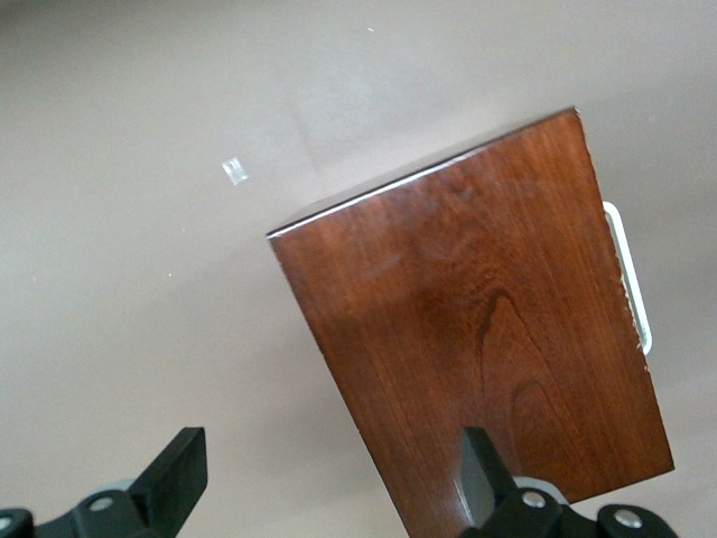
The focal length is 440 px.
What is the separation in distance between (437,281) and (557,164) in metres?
0.128

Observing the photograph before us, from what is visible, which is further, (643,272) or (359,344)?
(643,272)

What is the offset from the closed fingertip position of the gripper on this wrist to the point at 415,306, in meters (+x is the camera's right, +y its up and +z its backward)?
(0.054, 0.035, -0.195)

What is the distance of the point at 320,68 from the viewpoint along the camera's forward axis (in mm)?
509

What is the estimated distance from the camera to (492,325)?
0.362 metres

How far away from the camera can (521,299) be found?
0.356m

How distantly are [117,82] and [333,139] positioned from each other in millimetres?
267

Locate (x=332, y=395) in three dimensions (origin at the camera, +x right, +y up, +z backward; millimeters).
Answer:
(-42, -171, -613)

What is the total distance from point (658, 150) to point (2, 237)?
83.8cm

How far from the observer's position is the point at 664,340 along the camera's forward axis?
0.584m

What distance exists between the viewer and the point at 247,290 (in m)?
0.577

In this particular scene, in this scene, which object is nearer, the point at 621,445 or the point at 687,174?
the point at 621,445

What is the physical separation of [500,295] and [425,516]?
226 mm

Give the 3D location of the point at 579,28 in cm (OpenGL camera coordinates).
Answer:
(25.0, 28.1, -49.3)

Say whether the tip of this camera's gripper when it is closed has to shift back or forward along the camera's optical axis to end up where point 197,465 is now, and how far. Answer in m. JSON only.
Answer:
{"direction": "back", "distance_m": 0.020}

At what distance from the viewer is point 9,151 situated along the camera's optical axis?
0.537m

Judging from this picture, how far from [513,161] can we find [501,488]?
27.1cm

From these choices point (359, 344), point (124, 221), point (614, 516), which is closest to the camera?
point (614, 516)

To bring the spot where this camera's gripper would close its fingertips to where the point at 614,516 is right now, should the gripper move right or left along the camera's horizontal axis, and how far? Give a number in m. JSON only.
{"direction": "right", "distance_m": 0.067}

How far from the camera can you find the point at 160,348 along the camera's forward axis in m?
0.598

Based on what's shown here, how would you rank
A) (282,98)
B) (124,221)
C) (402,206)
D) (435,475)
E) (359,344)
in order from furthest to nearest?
1. (124,221)
2. (282,98)
3. (435,475)
4. (359,344)
5. (402,206)

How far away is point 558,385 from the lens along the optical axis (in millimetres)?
374

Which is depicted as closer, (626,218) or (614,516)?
(614,516)

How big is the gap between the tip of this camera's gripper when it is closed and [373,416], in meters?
0.231

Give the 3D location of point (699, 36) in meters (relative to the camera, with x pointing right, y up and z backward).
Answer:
(0.385, 0.271, -0.493)

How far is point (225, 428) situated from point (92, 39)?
0.527m

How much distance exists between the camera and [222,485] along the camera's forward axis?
2.135 feet
